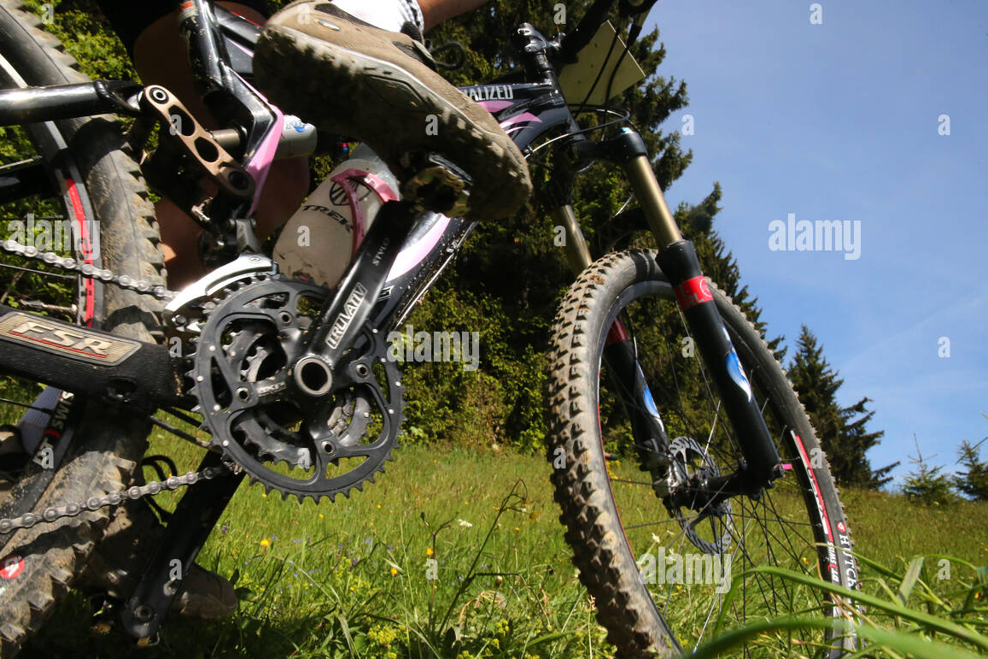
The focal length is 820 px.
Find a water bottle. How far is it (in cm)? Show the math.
Pixel: (336, 219)
Edge pixels: (291, 276), (380, 160)
Span in pixels = sqrt((380 - 291)^2 + (276 - 160)^2) = 146 px
Real span: about 14.0 cm
Depth = focal length * real span / span in pixels = 820 * 14.0 / 146 = 78.6 cm
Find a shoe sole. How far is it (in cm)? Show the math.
Pixel: (398, 100)
Edge pixels: (258, 44), (529, 193)
Span in pixels = sqrt((529 - 258)^2 + (193 - 44)^2) = 309 px
Real span: about 25.4 cm
Depth = focal length * real span / span in pixels = 820 * 25.4 / 309 = 67.4 cm
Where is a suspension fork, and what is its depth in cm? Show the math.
Pixel: (696, 320)
Edge pixels: (622, 127), (753, 491)
Span in pixels = sqrt((753 - 622)^2 + (491 - 127)^2) = 387 px
Real span: about 46.4 cm
Depth = focal length * real span / span in pixels = 820 * 46.4 / 387 = 98.3 cm
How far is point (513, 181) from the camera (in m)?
0.720
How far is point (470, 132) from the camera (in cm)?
68.2
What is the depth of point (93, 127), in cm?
69.6
